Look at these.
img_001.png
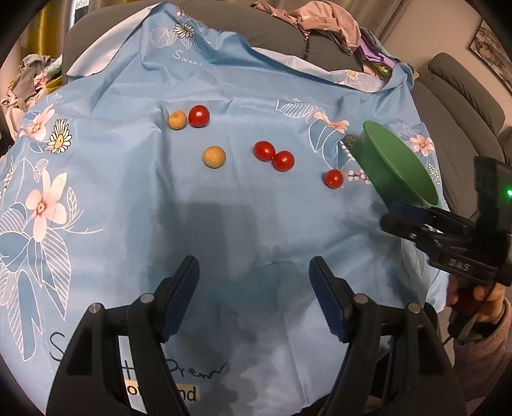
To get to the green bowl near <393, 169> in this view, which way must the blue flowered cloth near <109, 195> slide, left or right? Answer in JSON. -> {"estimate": "right"}
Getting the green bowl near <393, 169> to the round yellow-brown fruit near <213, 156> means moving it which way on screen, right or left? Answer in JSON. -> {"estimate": "left"}
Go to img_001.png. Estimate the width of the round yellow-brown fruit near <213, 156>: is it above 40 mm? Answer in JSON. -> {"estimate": false}
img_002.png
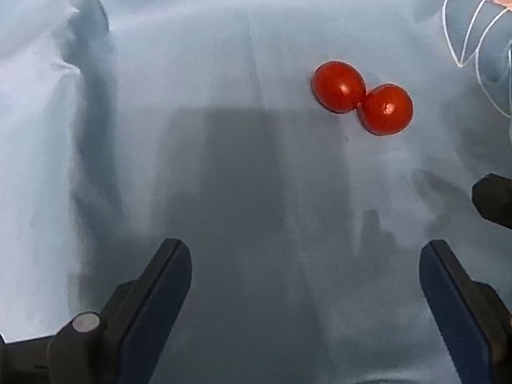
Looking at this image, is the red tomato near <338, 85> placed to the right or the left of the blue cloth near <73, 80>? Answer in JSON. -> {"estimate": "right"}
